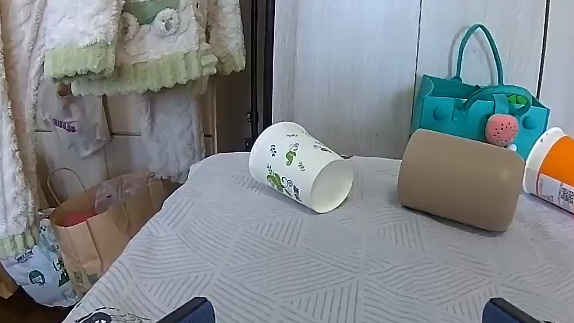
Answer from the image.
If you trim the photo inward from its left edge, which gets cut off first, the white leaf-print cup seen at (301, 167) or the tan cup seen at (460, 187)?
the white leaf-print cup
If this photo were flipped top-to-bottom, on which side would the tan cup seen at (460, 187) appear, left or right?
right
